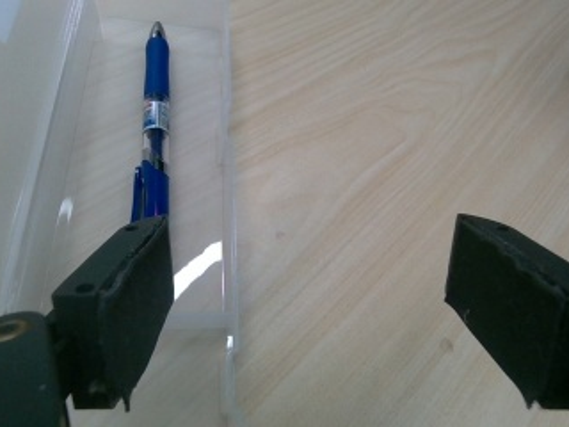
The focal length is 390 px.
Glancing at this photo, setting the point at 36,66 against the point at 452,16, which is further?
the point at 452,16

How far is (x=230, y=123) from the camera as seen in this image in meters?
0.194

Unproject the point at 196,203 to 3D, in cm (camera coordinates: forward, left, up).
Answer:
(17.0, 3.9, 0.4)

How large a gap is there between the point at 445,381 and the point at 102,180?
16.8cm

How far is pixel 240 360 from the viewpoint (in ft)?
0.476

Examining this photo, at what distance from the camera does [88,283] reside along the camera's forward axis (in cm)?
6.6

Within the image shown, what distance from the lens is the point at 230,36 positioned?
8.83 inches

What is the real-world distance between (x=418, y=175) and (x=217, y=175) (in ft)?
0.352

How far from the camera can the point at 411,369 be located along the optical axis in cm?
15.9

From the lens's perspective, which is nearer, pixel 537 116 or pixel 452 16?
pixel 537 116

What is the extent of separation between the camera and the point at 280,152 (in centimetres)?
19.4

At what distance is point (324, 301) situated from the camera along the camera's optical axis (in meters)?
0.164

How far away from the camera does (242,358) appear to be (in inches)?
5.72

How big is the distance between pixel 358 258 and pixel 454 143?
0.338 ft

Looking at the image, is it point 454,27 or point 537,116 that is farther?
point 454,27

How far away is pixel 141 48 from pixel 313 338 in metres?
0.171

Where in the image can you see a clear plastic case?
(29, 178)

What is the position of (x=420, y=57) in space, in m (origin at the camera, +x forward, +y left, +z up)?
(0.257, -0.090, 0.103)
